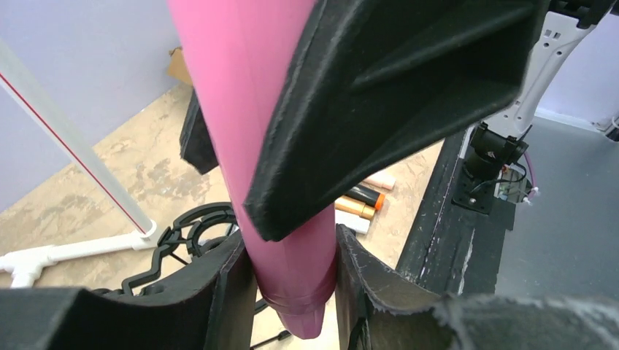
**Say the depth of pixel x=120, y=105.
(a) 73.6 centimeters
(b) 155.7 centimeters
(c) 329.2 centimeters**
a

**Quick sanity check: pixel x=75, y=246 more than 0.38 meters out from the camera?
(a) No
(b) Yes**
b

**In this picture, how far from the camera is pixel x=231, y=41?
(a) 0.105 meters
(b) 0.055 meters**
b

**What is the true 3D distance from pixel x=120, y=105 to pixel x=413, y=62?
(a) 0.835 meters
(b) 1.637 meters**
a

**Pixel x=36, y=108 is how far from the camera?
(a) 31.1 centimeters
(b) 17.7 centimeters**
a

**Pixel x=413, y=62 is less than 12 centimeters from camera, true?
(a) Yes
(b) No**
a

